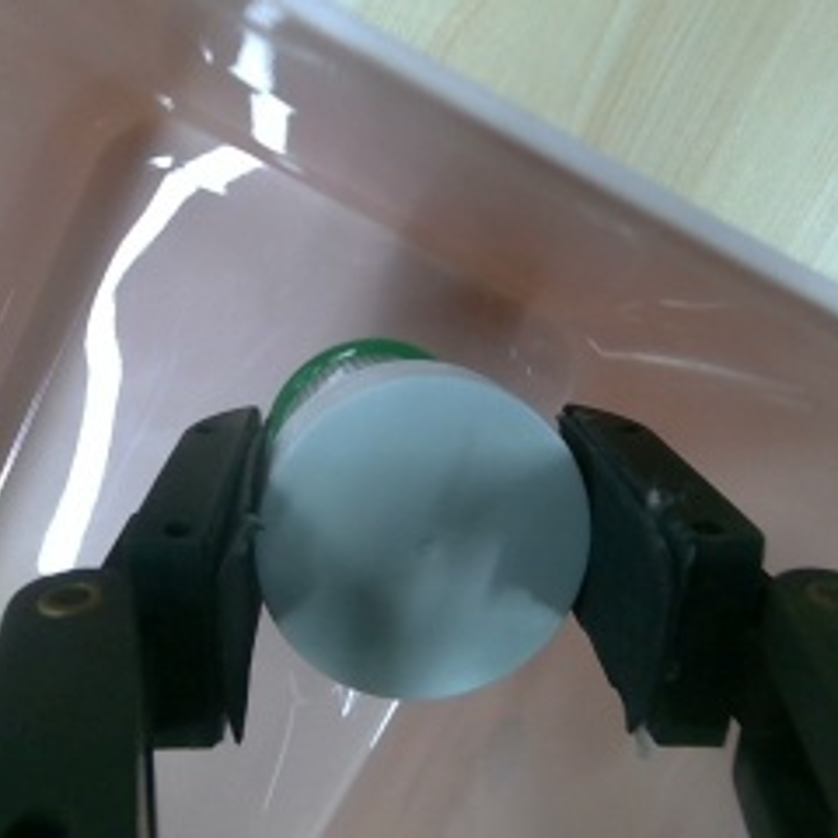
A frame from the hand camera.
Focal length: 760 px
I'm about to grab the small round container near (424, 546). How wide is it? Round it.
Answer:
~4 cm
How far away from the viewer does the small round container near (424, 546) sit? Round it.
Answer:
~9 cm
